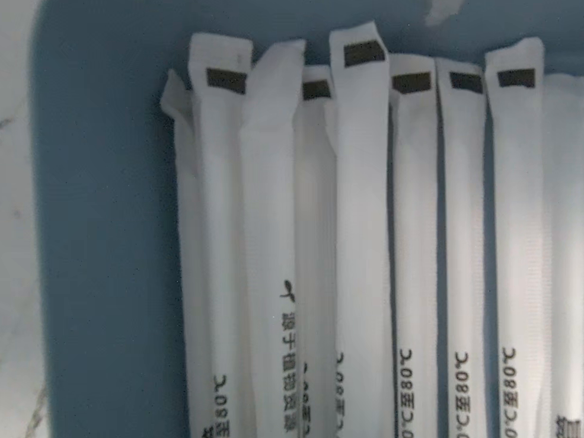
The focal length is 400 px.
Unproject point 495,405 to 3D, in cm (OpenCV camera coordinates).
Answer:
(5.2, 4.5, 9.2)

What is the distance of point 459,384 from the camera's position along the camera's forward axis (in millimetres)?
92

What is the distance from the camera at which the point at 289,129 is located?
0.328 ft

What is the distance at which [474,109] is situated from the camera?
9.8 cm

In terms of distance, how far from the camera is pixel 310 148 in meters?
0.102

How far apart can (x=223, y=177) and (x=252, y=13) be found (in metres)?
0.035

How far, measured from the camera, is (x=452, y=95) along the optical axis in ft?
0.324

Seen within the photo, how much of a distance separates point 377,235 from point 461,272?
2.3 centimetres

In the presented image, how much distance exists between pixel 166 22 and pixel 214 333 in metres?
0.065

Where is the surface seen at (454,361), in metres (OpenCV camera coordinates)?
(0.041, 0.034, 0.092)

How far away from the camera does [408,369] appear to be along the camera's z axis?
94mm

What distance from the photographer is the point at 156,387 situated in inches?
3.83

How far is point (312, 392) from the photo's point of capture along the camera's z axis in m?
0.096

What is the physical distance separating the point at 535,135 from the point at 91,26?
3.90 inches

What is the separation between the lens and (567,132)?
0.308 ft

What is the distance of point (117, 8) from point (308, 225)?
0.055 meters

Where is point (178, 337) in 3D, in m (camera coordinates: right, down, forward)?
(-0.028, 0.029, 0.106)
